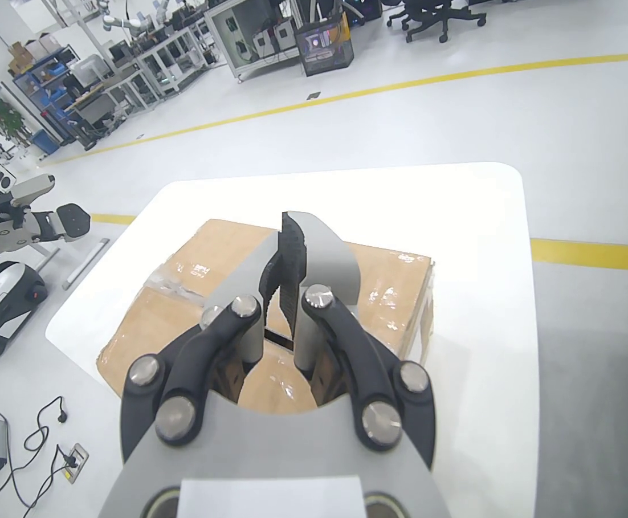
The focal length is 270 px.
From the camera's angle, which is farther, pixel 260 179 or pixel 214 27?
pixel 214 27

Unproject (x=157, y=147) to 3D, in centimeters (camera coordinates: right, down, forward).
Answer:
(-184.2, -129.0, 292.1)

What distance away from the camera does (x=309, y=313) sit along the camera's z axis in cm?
8.1

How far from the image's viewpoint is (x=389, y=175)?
1.868ft

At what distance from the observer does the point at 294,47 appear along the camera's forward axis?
2.886 metres

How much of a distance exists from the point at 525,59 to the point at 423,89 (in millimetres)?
698

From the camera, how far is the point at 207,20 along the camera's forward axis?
2849 mm

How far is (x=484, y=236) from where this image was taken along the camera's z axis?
16.88 inches

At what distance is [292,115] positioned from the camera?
2285 mm

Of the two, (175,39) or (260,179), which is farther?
(175,39)

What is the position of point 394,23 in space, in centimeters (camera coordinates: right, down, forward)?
(92.2, -264.2, 284.8)

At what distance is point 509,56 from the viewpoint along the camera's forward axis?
1.841 metres

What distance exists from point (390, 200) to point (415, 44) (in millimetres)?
2753

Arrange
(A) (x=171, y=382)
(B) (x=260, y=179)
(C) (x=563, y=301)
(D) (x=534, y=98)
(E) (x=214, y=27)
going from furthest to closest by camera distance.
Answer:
(E) (x=214, y=27), (D) (x=534, y=98), (C) (x=563, y=301), (B) (x=260, y=179), (A) (x=171, y=382)

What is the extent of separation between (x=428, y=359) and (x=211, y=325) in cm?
34.9

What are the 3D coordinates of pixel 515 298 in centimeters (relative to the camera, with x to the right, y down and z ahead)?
(25.6, 5.1, 36.8)

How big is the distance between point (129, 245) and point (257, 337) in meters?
0.855

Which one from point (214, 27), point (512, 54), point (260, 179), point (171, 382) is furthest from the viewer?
point (214, 27)

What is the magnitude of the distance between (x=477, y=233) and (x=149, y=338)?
471mm

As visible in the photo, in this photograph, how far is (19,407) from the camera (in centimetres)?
125.7

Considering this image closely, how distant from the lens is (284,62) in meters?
3.224

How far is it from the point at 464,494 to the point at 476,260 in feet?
0.910

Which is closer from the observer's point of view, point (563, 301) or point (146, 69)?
point (563, 301)
